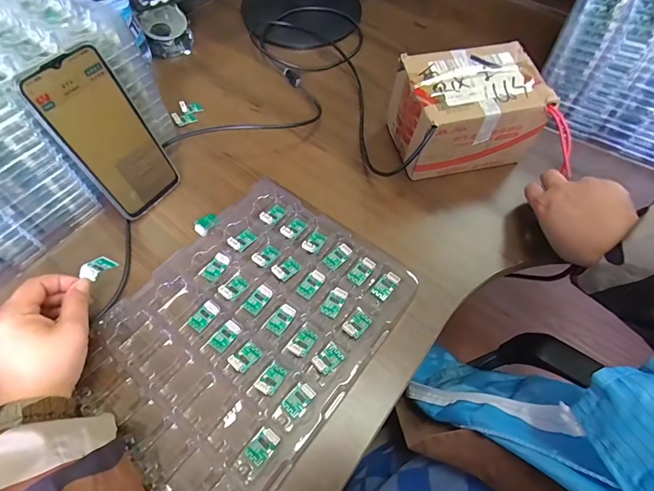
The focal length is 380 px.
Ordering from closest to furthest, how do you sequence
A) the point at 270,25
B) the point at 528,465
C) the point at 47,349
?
the point at 528,465 < the point at 47,349 < the point at 270,25

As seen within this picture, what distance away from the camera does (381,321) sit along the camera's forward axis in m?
0.36

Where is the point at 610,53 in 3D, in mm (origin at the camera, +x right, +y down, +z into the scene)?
(302, -204, 403)

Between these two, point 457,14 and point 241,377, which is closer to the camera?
point 241,377

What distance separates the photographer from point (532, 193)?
1.315ft

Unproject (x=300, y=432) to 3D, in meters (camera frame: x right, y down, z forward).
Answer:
(-0.022, 0.152, 0.309)

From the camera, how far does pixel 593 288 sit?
316mm

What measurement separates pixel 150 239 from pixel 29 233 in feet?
0.37

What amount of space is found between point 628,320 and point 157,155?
1.540ft

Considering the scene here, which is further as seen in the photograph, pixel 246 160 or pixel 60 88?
pixel 246 160

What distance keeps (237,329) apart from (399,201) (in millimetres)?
229

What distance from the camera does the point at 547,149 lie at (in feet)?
1.56

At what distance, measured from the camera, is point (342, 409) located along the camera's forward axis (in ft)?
1.06

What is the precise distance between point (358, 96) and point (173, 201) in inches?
11.08

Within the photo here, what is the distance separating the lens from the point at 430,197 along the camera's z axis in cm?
44.6

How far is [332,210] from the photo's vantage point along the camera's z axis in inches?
17.17

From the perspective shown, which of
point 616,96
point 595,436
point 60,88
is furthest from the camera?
point 616,96

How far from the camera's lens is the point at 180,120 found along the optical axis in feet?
1.63

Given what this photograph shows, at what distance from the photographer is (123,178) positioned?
1.271 ft

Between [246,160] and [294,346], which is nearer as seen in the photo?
[294,346]

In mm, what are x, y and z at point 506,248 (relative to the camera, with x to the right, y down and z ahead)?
(198, 4, 419)

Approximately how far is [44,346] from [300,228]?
0.797 ft

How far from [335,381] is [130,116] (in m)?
0.32
